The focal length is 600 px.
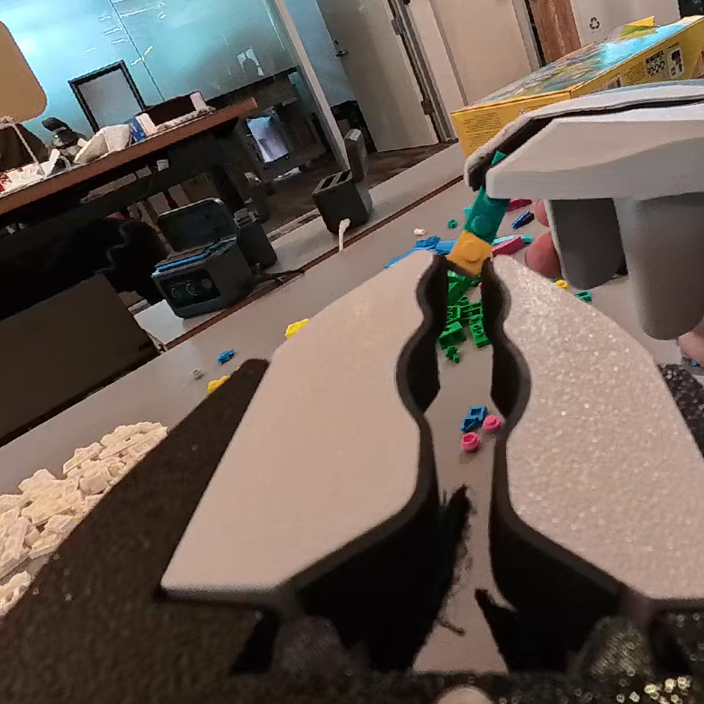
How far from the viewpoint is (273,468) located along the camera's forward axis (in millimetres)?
81

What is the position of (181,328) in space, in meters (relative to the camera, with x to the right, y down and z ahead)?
(-0.146, -0.026, 0.588)

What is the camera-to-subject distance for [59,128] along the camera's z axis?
6.969 feet

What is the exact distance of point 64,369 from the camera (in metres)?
0.612

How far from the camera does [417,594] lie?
20.0 centimetres

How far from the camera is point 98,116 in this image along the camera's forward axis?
2.593m

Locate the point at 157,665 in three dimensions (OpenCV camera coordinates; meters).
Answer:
(-0.017, 0.029, 0.064)

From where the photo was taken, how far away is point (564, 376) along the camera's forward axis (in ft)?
0.289

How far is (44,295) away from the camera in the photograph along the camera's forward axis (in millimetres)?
1798

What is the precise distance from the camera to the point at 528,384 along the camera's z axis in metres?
0.088

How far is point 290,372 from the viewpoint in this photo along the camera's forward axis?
3.79 inches
